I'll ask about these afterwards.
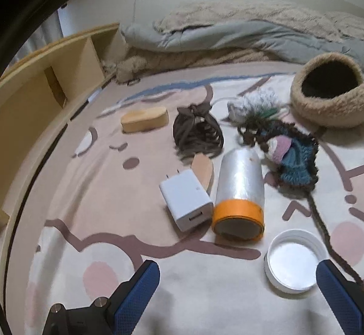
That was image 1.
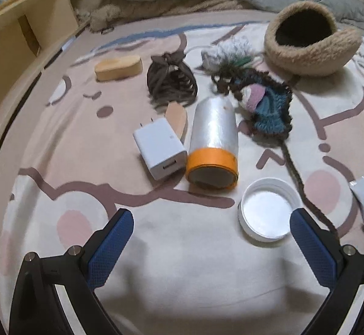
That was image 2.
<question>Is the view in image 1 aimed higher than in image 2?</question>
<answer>yes</answer>
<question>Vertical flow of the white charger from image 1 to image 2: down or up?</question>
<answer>up</answer>
